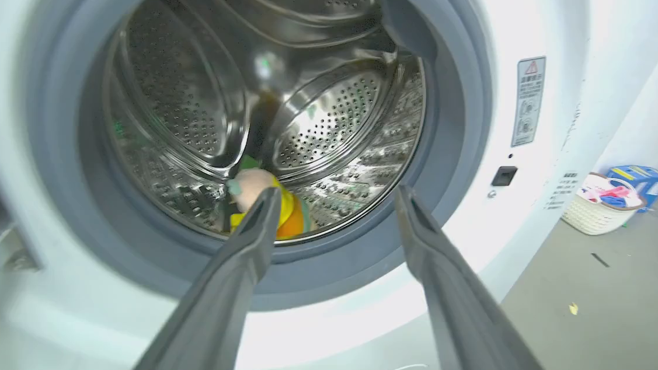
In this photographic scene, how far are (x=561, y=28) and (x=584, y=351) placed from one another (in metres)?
0.815

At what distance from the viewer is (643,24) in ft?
0.633

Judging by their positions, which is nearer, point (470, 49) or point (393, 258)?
point (470, 49)

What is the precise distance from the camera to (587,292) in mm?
788

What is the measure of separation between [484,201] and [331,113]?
38.9 centimetres

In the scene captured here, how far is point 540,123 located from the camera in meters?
0.248

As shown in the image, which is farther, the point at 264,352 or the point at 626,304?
the point at 626,304

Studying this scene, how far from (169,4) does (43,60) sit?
1.239ft

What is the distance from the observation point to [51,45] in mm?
148

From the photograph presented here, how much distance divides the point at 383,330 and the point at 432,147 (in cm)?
23.7

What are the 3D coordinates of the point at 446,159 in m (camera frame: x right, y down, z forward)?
(0.113, -0.024, 0.268)

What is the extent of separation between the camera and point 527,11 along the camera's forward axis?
0.189 meters

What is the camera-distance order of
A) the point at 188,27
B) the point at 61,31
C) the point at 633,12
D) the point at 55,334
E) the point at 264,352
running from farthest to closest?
the point at 188,27 > the point at 264,352 > the point at 55,334 > the point at 633,12 > the point at 61,31

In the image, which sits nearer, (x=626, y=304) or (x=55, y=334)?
(x=55, y=334)

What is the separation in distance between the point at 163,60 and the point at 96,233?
1.272 feet

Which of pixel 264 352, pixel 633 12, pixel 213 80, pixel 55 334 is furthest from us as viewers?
pixel 213 80

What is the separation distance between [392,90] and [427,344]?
477mm

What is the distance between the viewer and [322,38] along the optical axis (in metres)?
0.503

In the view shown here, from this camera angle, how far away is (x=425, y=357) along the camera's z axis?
1.453 ft

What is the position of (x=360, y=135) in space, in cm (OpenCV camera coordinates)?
(7.1, -11.5, 64.9)

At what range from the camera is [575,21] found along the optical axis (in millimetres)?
189

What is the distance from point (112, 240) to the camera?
0.725 ft

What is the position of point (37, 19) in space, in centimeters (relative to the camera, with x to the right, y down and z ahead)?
(-15.0, -8.5, 14.1)
